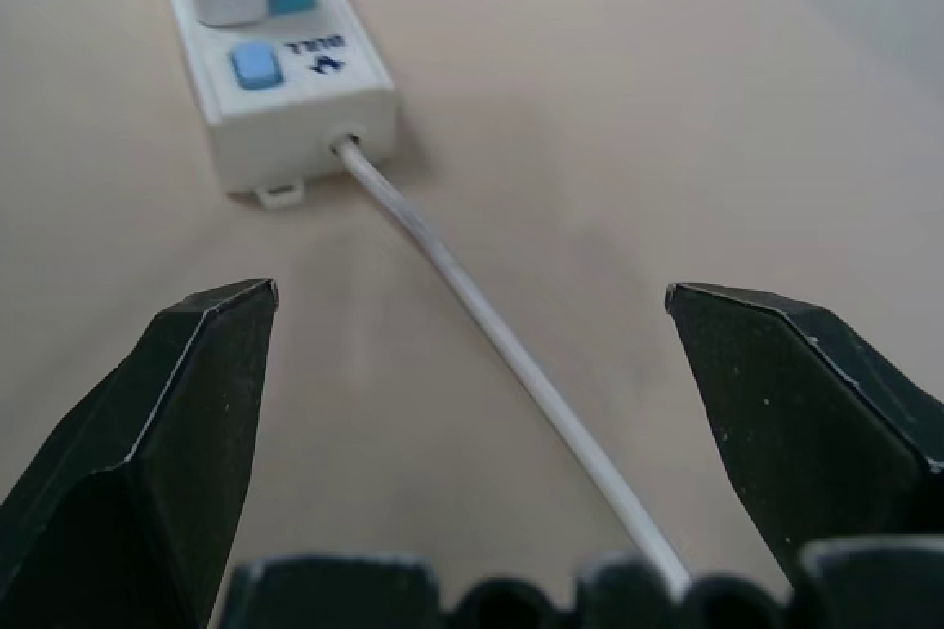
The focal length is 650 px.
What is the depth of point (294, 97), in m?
0.188
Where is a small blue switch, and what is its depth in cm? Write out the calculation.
Position in the image: (252, 64)
Opposite edges: (233, 73), (277, 58)
Size in pixels = √((277 − 233)² + (73 − 58)²) = 46 px
Actual size ≈ 1.3 cm
Depth = focal length × actual size ÷ size in pixels = 650 × 1.3 ÷ 46 = 18.4 cm
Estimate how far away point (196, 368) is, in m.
0.070
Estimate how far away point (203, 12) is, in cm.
19.8
